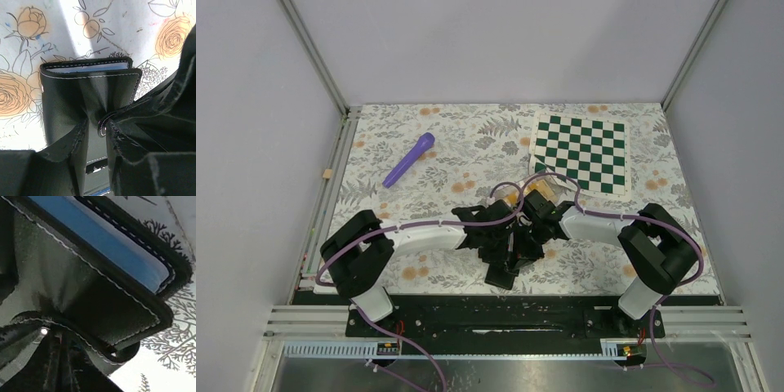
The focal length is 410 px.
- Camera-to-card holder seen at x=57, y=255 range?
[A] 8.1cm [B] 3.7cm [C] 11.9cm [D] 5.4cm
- C
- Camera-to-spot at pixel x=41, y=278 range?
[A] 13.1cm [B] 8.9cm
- A
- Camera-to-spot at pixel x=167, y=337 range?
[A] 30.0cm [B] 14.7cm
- B
